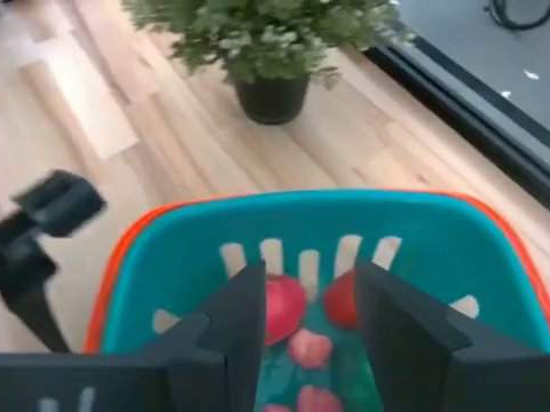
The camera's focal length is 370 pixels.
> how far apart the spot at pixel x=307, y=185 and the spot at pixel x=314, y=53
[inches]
It comes to 4.9 in.
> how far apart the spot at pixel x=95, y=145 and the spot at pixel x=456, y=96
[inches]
It comes to 13.7 in.
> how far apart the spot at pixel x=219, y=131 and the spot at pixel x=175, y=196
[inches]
It comes to 3.2 in.
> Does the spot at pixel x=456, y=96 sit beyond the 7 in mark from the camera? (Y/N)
Y
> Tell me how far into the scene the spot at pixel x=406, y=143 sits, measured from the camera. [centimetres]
34.6 cm, roughly.
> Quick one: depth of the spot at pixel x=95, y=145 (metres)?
Its depth is about 0.358 m.
